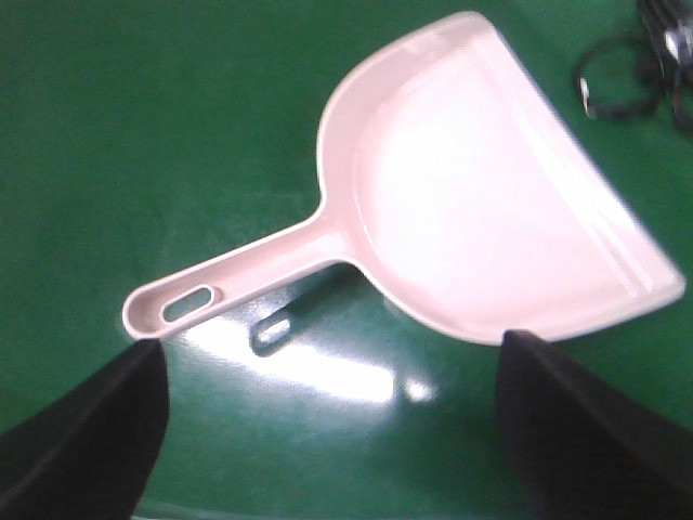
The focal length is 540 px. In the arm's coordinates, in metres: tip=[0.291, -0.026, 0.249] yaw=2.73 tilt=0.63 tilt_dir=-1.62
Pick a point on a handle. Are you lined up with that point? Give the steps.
Handle: pixel (227, 281)
Where the gripper would land if lowered straight down: (413, 358)
Error right in the image: about -0.095 m
Error up in the image: about 0.042 m
Image right, in the arm's axes = (cos(yaw), sin(yaw)) = (cos(2.73), sin(2.73)) = (-0.916, 0.400)
Image up, in the arm's axes = (-sin(yaw), cos(yaw)) = (-0.400, -0.916)
Move = error right * image right + error up * image up = -0.095 * (-0.916, 0.400) + 0.042 * (-0.400, -0.916) = (0.070, -0.076) m
Goal = tip + move = (0.291, -0.026) + (0.070, -0.076) = (0.361, -0.102) m
Length of the move = sqrt(0.070^2 + (-0.076)^2) = 0.103 m
Lined up (within 0.02 m)? 0.103 >= 0.02, so no
